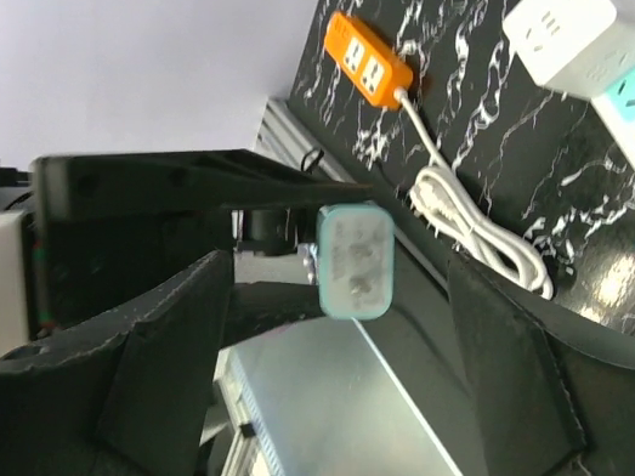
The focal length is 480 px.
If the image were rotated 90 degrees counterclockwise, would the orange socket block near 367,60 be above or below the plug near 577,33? below
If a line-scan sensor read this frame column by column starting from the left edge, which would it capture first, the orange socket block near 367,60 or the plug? the orange socket block
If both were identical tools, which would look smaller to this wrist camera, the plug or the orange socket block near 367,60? the orange socket block
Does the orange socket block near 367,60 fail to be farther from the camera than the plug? no
